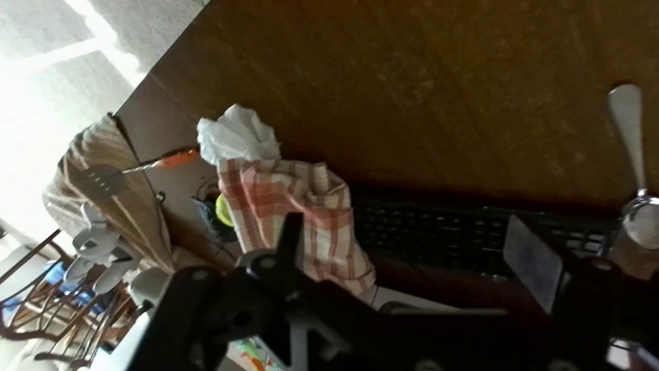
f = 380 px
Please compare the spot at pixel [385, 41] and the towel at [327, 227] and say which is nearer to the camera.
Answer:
The spot at pixel [385, 41]
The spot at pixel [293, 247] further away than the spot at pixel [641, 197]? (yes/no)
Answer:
No
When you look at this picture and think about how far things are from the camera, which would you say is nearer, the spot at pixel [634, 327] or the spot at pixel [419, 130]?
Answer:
The spot at pixel [634, 327]
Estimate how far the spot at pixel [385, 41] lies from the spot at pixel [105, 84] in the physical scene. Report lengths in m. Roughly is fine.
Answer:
1.93 m
